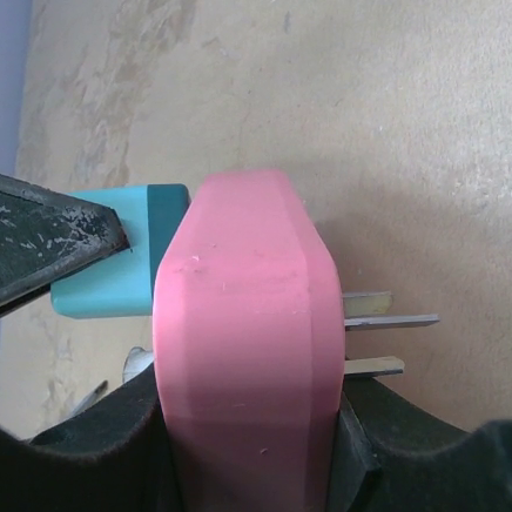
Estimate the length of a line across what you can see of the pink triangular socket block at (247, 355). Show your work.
Real size: about 3.0 cm
Endpoints: (155, 359), (344, 352)
Size in the image = sqrt((344 - 155)^2 + (359 - 352)^2) = 189 px
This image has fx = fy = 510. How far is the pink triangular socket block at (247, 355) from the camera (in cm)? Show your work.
Depth = focal length * real size / size in the image = 510 * 3.0 / 189 = 8.1 cm
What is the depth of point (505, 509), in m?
0.040
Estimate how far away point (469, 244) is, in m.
0.171
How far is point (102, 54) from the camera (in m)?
0.438
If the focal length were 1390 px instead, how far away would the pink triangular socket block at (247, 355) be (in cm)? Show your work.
Depth = focal length * real size / size in the image = 1390 * 3.0 / 189 = 22.1 cm
